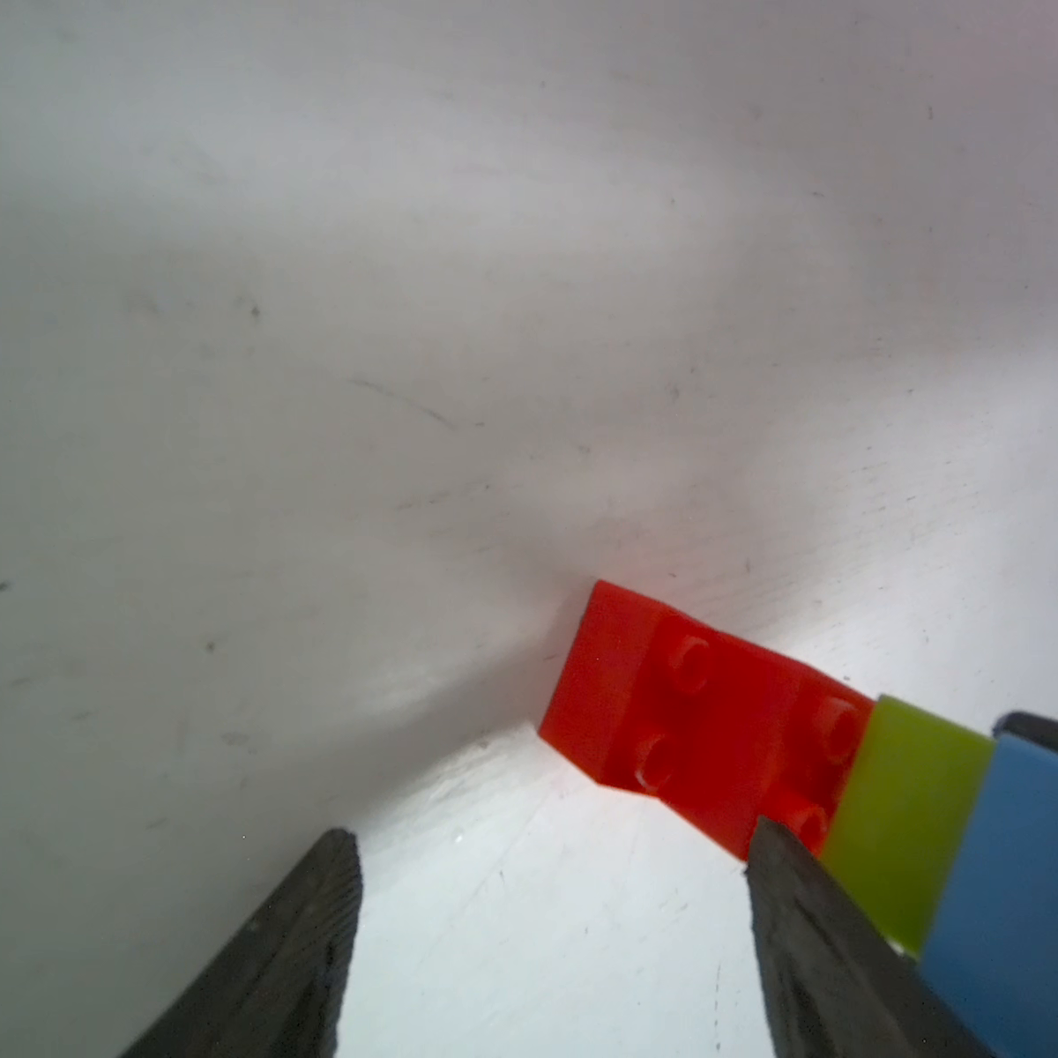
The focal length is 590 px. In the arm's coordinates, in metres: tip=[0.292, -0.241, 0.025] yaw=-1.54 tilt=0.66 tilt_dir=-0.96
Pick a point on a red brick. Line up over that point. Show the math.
Red brick: at (691, 713)
Where the gripper would land: (504, 799)
Gap right in the picture ≈ 0.026 m
Gap up in the picture ≈ 0.018 m
Picture right, in the arm's axes = (cos(yaw), sin(yaw)) = (cos(-1.54), sin(-1.54)) = (0.031, -1.000)
Picture up, in the arm's axes = (-sin(yaw), cos(yaw)) = (1.000, 0.031)
Move = gap right · picture right + gap up · picture up = 0.026 · (0.031, -1.000) + 0.018 · (1.000, 0.031) = (0.019, -0.025) m
Goal = tip + move = (0.292, -0.241) + (0.019, -0.025) = (0.311, -0.266) m
Length of the move = √(0.019² + (-0.025)²) = 0.031 m
Lined up before the move (within 0.02 m)? 0.031 ≥ 0.02, so no
